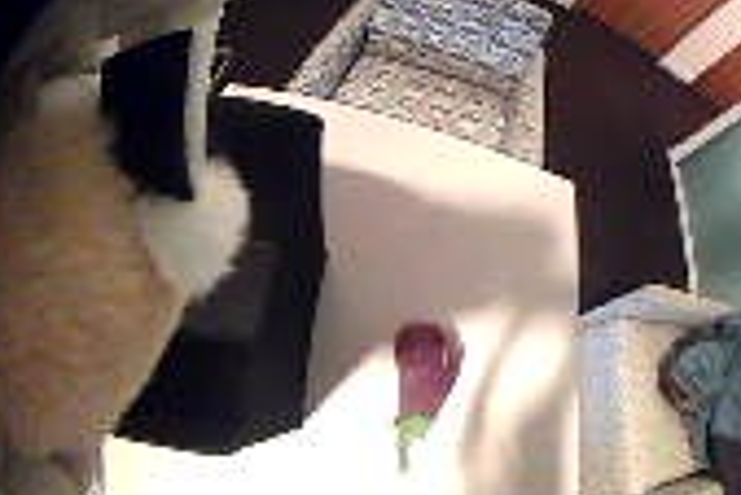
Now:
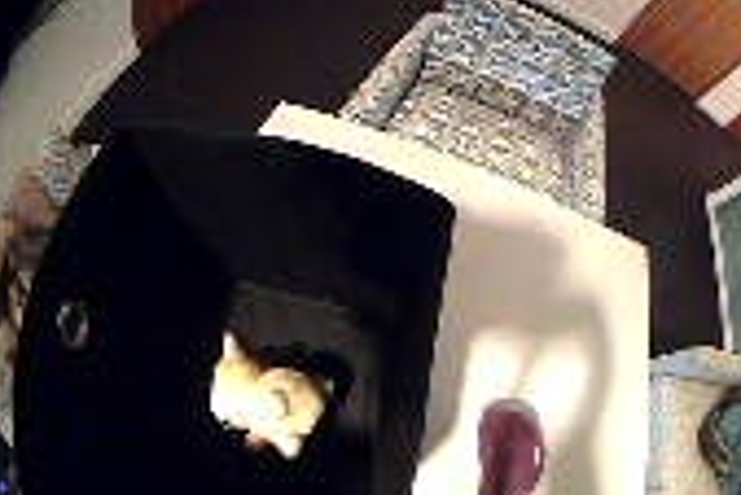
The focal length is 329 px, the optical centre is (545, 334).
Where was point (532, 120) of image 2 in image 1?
[475, 81]
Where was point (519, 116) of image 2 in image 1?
[462, 79]
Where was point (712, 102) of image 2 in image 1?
[674, 61]
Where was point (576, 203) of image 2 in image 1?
[516, 153]
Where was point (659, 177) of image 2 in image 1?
[619, 134]
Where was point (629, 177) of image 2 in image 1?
[588, 135]
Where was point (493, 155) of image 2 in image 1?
[434, 115]
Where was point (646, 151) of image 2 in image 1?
[605, 109]
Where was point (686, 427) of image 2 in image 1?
[645, 368]
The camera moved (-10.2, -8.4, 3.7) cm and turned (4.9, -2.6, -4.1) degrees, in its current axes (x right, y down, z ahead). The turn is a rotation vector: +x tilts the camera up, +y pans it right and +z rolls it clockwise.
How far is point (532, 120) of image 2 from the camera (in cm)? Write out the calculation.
Same point in image 1: (475, 81)
Lens distortion: too large to triangulate
Depth ≈ 112.7 cm
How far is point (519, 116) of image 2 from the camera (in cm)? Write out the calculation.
Same point in image 1: (462, 79)
Lens distortion: too large to triangulate
Depth ≈ 110.7 cm
